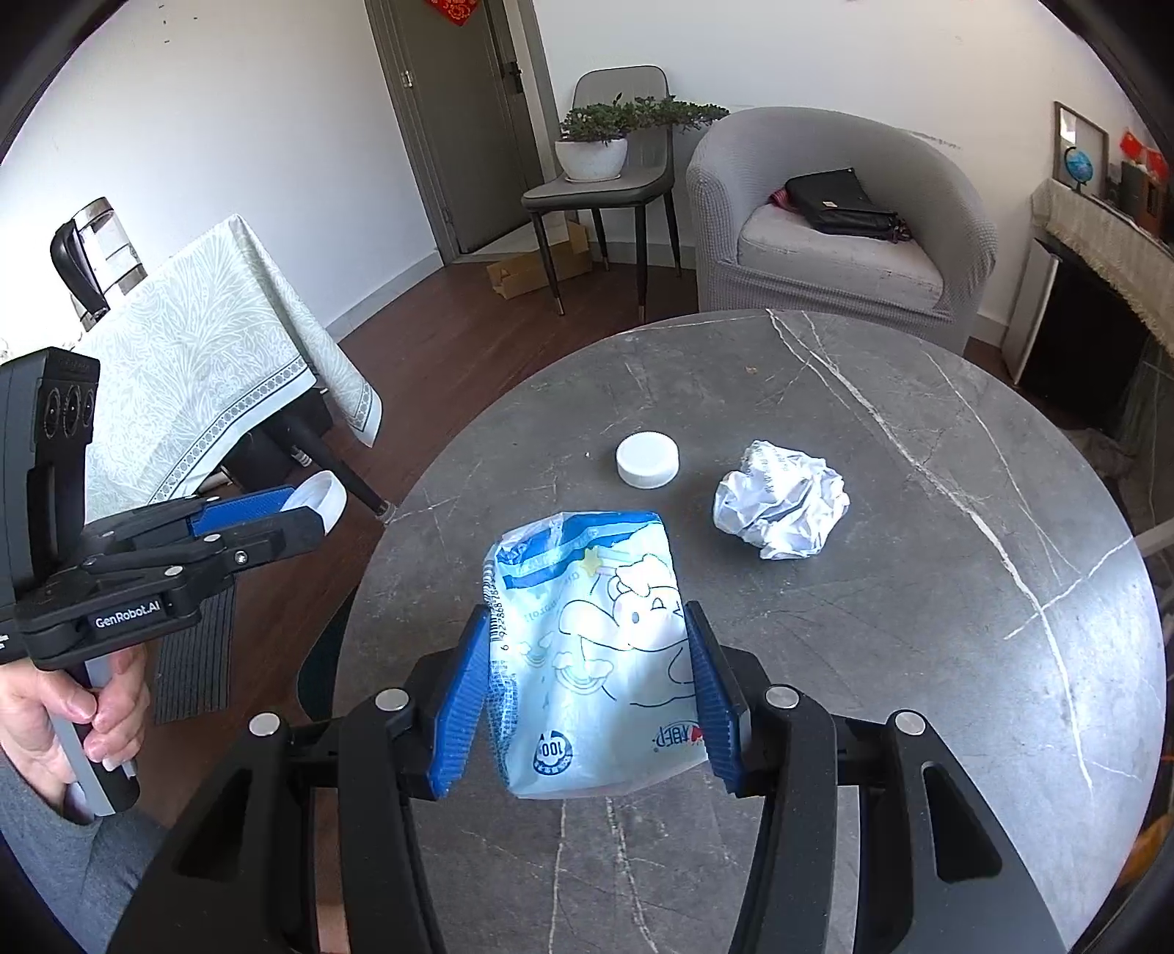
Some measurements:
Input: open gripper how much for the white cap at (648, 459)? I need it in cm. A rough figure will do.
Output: ~3 cm.
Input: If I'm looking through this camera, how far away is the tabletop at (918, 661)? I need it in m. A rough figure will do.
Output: ~0.14 m.
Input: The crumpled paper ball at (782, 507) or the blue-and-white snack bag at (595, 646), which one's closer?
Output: The blue-and-white snack bag.
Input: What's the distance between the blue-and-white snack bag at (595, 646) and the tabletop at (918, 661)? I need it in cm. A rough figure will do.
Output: ~14 cm.
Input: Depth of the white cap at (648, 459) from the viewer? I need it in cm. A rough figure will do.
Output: ~22 cm.
